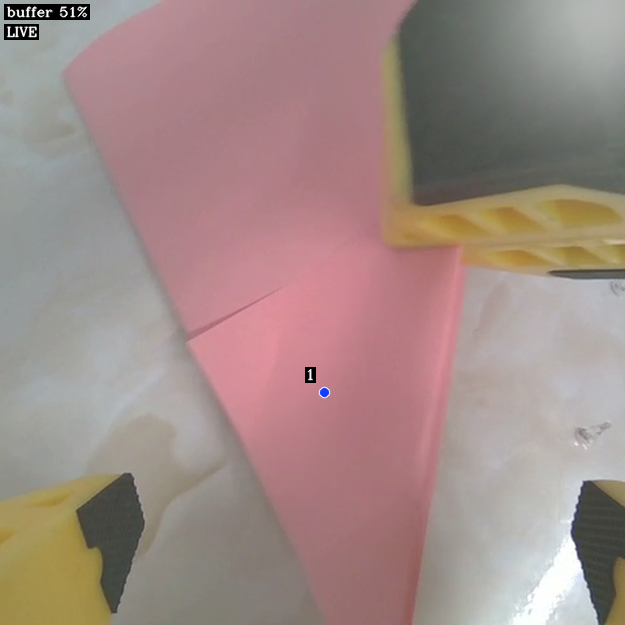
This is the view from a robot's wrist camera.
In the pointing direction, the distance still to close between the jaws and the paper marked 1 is 47 mm.
